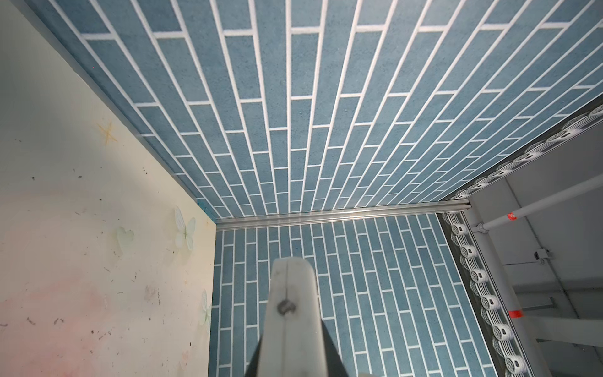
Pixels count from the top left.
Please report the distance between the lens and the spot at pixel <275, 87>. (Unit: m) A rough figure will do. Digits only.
0.33
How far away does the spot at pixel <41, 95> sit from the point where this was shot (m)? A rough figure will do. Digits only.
0.21
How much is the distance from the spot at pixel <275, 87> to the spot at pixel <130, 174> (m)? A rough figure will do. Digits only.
0.26
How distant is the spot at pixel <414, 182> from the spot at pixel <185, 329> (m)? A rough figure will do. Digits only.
0.71
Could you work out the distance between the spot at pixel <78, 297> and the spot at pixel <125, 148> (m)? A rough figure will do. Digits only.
0.20
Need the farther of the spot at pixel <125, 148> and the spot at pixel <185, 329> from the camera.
spot at pixel <185, 329>
